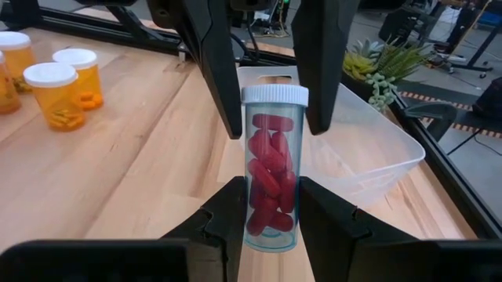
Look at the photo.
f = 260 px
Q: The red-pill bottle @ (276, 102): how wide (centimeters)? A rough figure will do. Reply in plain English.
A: The span of the red-pill bottle @ (276, 102) from edge to edge is 2 cm.
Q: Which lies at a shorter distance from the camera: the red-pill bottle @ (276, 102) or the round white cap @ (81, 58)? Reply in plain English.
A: Of the red-pill bottle @ (276, 102) and the round white cap @ (81, 58), the shallower in depth is the red-pill bottle.
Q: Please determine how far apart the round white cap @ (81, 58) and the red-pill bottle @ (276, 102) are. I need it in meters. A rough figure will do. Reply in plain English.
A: The direct distance between the round white cap @ (81, 58) and the red-pill bottle @ (276, 102) works out to 0.31 m.
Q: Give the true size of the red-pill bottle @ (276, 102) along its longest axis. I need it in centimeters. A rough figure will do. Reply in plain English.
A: At full length, the red-pill bottle @ (276, 102) measures close to 6 cm.
